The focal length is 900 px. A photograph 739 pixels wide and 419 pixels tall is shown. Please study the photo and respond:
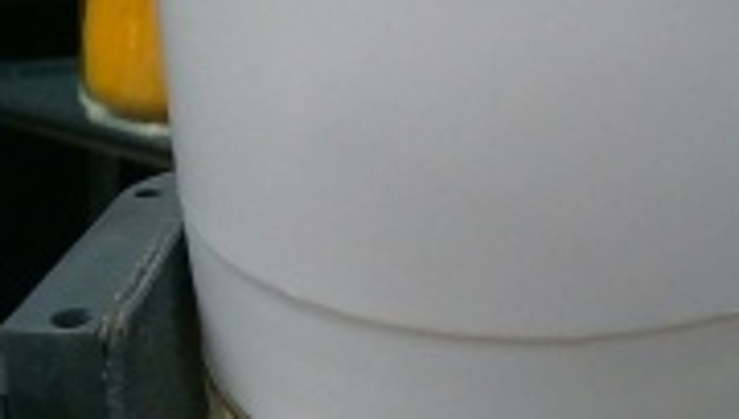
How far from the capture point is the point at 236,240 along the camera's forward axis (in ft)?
0.220

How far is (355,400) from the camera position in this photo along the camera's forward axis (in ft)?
0.216

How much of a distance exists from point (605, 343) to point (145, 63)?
20.6 cm

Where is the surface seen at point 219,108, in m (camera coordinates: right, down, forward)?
(-0.011, -0.007, 0.064)

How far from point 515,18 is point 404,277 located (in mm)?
19

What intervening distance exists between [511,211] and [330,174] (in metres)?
0.012

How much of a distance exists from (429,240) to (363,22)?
0.049ft

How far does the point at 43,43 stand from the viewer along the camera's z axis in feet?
4.079

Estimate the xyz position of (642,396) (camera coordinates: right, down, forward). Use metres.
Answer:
(0.019, 0.013, 0.063)

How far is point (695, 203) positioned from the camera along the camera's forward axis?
5.7 centimetres

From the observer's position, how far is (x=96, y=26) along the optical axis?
24.9 centimetres

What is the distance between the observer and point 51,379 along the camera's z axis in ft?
0.227

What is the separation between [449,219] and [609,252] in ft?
0.035

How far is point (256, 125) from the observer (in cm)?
6.1

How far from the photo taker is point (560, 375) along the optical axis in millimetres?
62

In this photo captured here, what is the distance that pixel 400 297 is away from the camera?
61 millimetres

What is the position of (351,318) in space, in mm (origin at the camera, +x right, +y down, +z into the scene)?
(-1, 8, 63)
